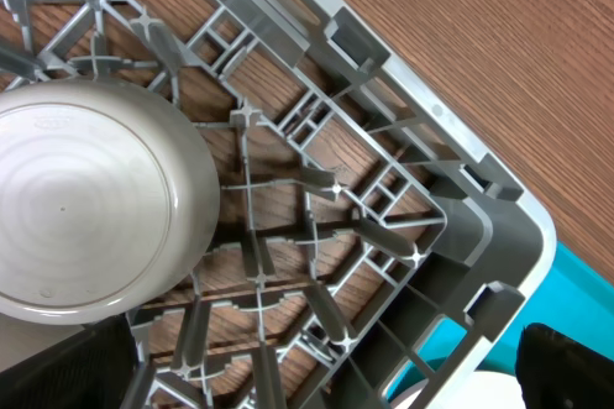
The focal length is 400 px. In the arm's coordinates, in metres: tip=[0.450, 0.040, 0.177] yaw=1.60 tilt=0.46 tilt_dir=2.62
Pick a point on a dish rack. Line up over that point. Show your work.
Dish rack: pixel (434, 225)
Going straight down, the gripper lands at: (265, 241)
Offset right in the picture ≈ 0.124 m
Offset up in the picture ≈ 0.000 m
Picture right, in the arm's axes = (cos(yaw), sin(yaw)) = (cos(1.60), sin(1.60)) = (-0.029, 1.000)
Picture up, in the arm's axes = (-sin(yaw), cos(yaw)) = (-1.000, -0.029)
Move = offset right × picture right + offset up × picture up = 0.124 × (-0.029, 1.000) + 0.000 × (-1.000, -0.029) = (-0.004, 0.124) m
New position = tip + move = (0.450, 0.040) + (-0.004, 0.124) = (0.446, 0.164) m
Distance to move = √((-0.004)² + 0.124²) = 0.124 m
Lined up to begin with (within 0.02 m)? 0.124 ≥ 0.02, so no
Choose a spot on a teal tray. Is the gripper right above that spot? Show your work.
Teal tray: pixel (577, 303)
Going straight down, the gripper lands at: (265, 241)
Offset right in the picture ≈ 0.266 m
Offset up in the picture ≈ -0.071 m
Picture right, in the arm's axes = (cos(yaw), sin(yaw)) = (cos(1.60), sin(1.60)) = (-0.029, 1.000)
Picture up, in the arm's axes = (-sin(yaw), cos(yaw)) = (-1.000, -0.029)
Move = offset right × picture right + offset up × picture up = 0.266 × (-0.029, 1.000) + (-0.071) × (-1.000, -0.029) = (0.063, 0.268) m
New position = tip + move = (0.450, 0.040) + (0.063, 0.268) = (0.513, 0.308) m
Distance to move = √(0.063² + 0.268²) = 0.275 m
Lined up (within 0.02 m)? 0.275 ≥ 0.02, so no
